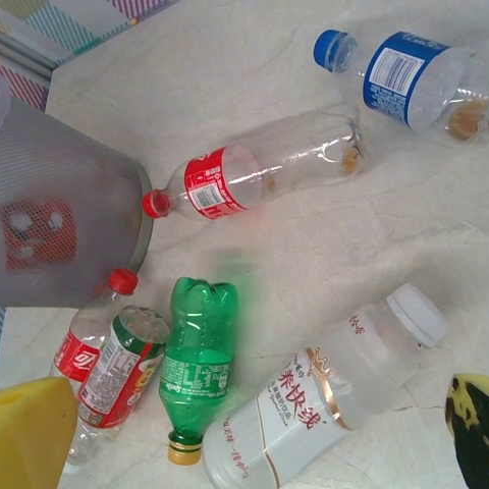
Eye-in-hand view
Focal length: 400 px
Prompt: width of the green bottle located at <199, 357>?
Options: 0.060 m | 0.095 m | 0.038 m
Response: 0.060 m

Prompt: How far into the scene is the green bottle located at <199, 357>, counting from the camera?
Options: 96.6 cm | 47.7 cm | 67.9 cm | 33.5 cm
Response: 33.5 cm

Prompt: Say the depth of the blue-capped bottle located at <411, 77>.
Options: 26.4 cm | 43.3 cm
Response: 26.4 cm

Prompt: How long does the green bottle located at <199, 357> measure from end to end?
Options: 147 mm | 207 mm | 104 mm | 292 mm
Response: 147 mm

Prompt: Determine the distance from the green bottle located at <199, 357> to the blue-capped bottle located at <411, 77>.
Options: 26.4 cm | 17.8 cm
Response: 26.4 cm

